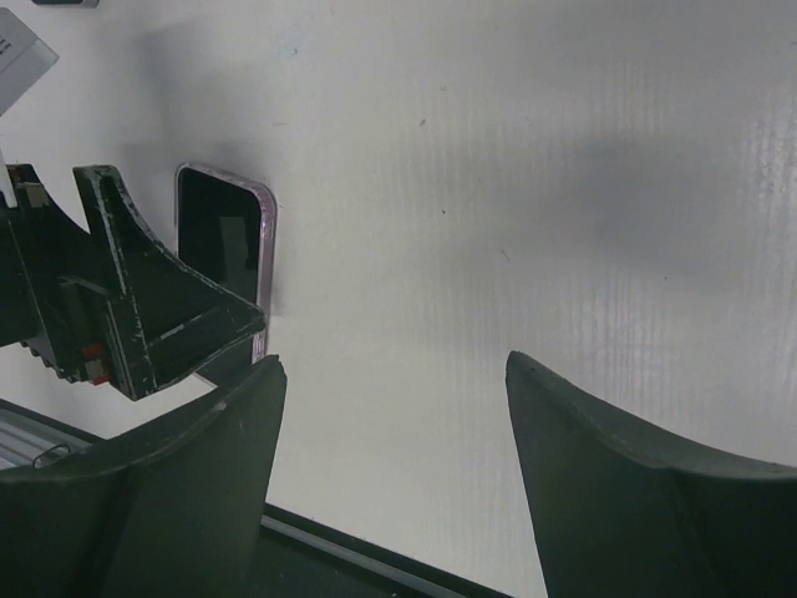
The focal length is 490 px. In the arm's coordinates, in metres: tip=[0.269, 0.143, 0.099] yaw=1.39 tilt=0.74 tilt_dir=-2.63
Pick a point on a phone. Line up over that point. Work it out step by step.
Phone: pixel (226, 214)
Going straight down, the gripper lands at: (494, 290)
Gap right in the picture ≈ -0.159 m
Gap up in the picture ≈ 0.024 m
Picture right, in the arm's axes = (cos(yaw), sin(yaw)) = (cos(1.39), sin(1.39)) = (0.180, 0.984)
Picture up, in the arm's axes = (-sin(yaw), cos(yaw)) = (-0.984, 0.180)
Move = gap right × picture right + gap up × picture up = -0.159 × (0.180, 0.984) + 0.024 × (-0.984, 0.180) = (-0.052, -0.152) m
Target = tip + move = (0.269, 0.143) + (-0.052, -0.152) = (0.217, -0.009) m
Distance to move = √((-0.052)² + (-0.152)²) = 0.161 m
Lined up before moving (within 0.02 m)? 0.161 ≥ 0.02, so no
